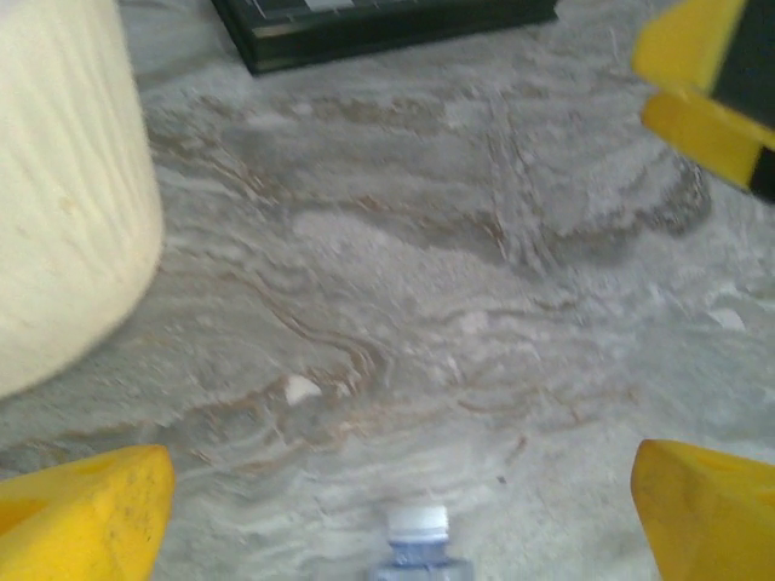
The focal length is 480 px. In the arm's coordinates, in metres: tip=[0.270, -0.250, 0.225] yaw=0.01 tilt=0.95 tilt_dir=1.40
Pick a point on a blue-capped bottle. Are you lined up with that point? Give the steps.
Blue-capped bottle: at (418, 538)
Where the gripper would land if lowered vertically: (313, 512)
Gap right in the picture ≈ 0.053 m
Gap up in the picture ≈ -0.013 m
Picture right, in the arm's axes = (cos(yaw), sin(yaw)) = (cos(0.01), sin(0.01)) = (1.000, 0.010)
Picture up, in the arm's axes = (-sin(yaw), cos(yaw)) = (-0.010, 1.000)
Move = gap right · picture right + gap up · picture up = 0.053 · (1.000, 0.010) + (-0.013) · (-0.010, 1.000) = (0.053, -0.012) m
New position = tip + move = (0.270, -0.250) + (0.053, -0.012) = (0.323, -0.262) m
Length of the move = √(0.053² + (-0.012)²) = 0.054 m
Lined up (within 0.02 m)? 0.054 ≥ 0.02, so no
